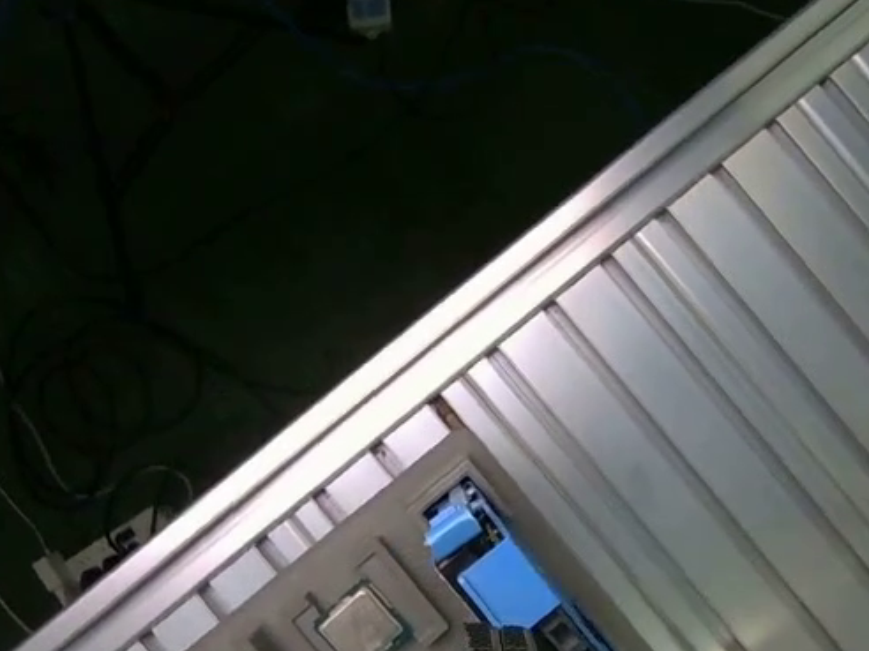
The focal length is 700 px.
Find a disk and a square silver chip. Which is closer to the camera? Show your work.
Disk: at (504, 577), depth ≈ 21.4 cm
Square silver chip: at (362, 623), depth ≈ 34.9 cm
Depths: 21.4 < 34.9
Closer: disk
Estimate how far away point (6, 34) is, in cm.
120.1
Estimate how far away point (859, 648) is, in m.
0.371
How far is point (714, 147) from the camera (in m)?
0.380
